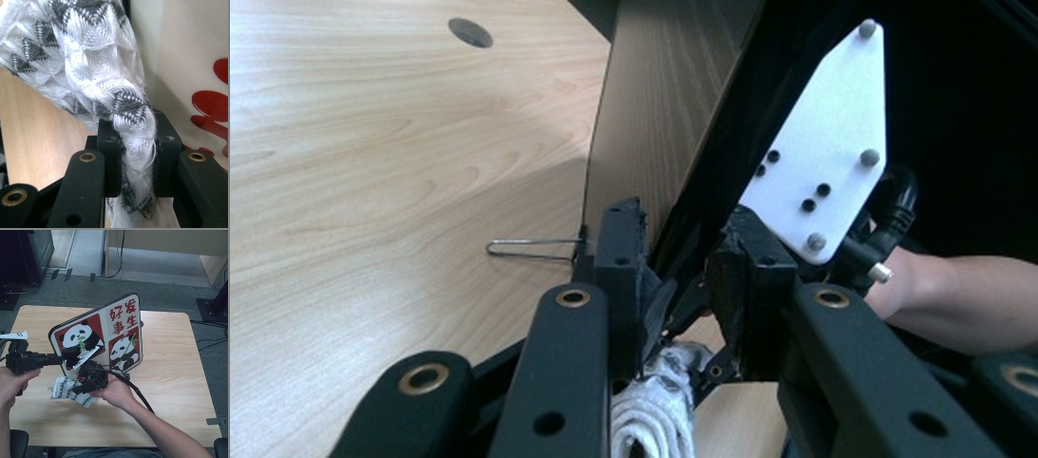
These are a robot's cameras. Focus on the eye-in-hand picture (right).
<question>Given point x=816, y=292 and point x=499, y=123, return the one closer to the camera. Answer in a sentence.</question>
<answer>In this photo, of point x=816, y=292 and point x=499, y=123, the one closer to the camera is point x=816, y=292.</answer>
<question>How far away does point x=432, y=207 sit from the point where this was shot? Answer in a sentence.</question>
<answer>The z-distance from the camera to point x=432, y=207 is 30 centimetres.</answer>
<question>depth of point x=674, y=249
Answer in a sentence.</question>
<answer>Looking through the camera, point x=674, y=249 is about 9 centimetres away.</answer>
